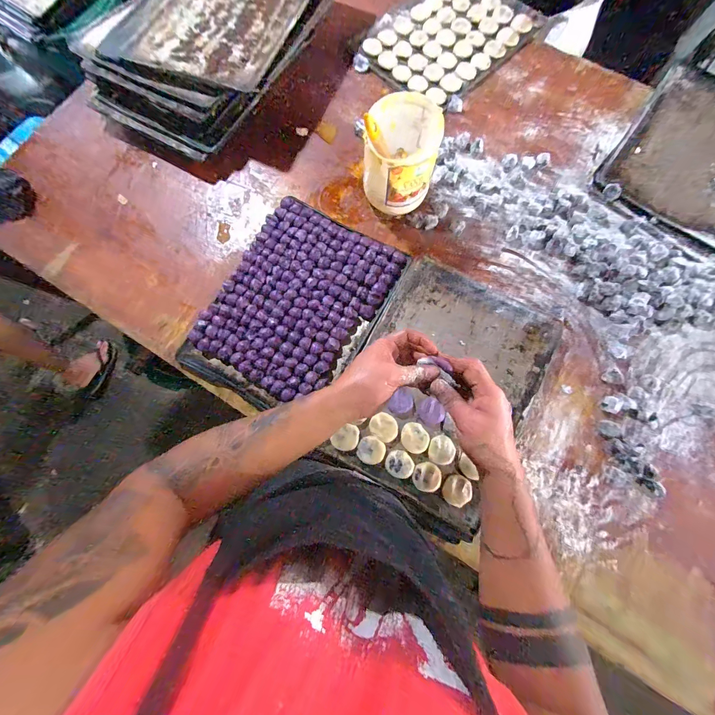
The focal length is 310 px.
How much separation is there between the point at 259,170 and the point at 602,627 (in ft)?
3.962

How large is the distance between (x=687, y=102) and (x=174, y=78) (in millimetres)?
1243

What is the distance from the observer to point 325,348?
63.4 centimetres

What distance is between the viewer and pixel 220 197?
2.429 feet

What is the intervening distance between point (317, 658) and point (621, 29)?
2.301 metres

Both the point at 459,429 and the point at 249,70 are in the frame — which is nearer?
the point at 459,429

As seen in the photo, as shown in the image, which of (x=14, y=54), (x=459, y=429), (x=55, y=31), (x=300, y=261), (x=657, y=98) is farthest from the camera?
(x=14, y=54)

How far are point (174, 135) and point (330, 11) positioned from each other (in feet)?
1.629

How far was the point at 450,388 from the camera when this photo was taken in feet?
1.231

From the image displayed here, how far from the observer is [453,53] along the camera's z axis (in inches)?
31.83

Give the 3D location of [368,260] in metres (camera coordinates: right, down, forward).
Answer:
(0.023, -0.213, 0.676)

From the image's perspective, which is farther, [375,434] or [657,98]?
[657,98]

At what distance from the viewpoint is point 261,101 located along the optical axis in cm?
71.9

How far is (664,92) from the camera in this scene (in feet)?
2.539

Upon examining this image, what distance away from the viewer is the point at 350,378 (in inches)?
14.96

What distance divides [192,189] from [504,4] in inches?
37.88

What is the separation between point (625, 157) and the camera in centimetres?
73.5

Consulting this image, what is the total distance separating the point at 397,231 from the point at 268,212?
0.989 ft

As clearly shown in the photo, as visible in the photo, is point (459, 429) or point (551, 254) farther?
point (551, 254)

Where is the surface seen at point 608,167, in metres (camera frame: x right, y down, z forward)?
(0.590, -0.446, 0.726)

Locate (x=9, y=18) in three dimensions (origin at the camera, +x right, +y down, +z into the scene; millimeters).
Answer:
(-1364, -1329, 1211)

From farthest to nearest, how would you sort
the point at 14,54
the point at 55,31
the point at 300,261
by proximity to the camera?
the point at 14,54
the point at 55,31
the point at 300,261

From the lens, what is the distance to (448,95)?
763 millimetres
